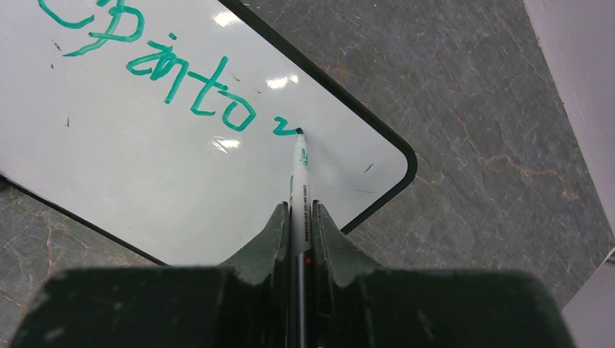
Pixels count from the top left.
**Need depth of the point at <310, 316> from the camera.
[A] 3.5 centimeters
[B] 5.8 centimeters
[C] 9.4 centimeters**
C

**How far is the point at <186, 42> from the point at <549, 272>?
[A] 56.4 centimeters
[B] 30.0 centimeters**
A

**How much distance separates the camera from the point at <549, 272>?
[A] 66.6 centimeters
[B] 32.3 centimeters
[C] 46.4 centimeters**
C

